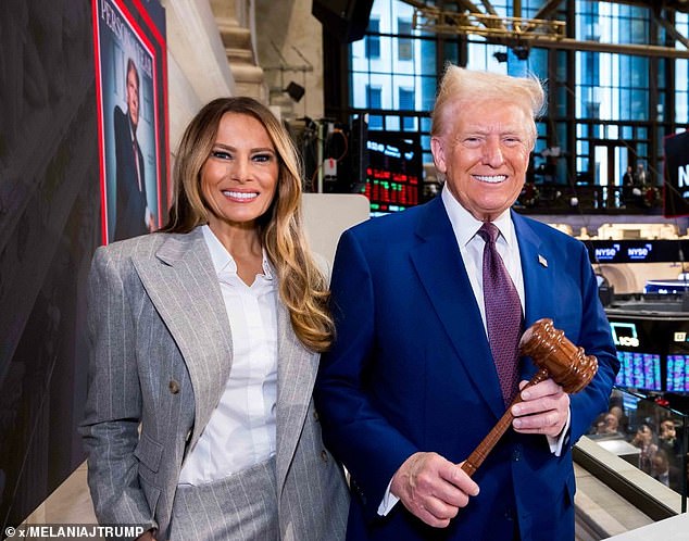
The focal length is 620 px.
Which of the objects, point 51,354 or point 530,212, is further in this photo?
point 530,212

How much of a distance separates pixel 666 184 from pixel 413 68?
15116 mm

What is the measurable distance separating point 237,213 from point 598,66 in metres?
26.3

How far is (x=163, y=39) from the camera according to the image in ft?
10.3

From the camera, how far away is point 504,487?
144 centimetres

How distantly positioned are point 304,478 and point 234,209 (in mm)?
682

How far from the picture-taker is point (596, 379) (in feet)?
5.15

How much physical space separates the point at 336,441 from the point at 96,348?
585 millimetres

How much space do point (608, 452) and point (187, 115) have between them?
3537 millimetres

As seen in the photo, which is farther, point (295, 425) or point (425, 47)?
point (425, 47)

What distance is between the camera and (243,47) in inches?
252

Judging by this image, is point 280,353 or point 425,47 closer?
point 280,353

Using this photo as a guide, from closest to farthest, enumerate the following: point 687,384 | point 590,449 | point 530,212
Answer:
point 590,449 < point 687,384 < point 530,212

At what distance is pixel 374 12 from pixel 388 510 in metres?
23.2

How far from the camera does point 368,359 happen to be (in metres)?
1.50

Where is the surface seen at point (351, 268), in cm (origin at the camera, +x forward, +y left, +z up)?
(151, -2, 0)

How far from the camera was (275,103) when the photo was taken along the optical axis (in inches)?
482

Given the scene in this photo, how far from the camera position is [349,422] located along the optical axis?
4.63 ft

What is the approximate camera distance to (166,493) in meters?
1.37

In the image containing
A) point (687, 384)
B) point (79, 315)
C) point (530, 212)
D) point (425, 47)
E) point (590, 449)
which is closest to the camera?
point (79, 315)

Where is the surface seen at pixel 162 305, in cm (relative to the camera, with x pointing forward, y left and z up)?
(140, 41, -8)

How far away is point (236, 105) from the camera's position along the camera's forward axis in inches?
59.9

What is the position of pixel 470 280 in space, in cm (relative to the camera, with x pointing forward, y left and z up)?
(149, -30, -2)
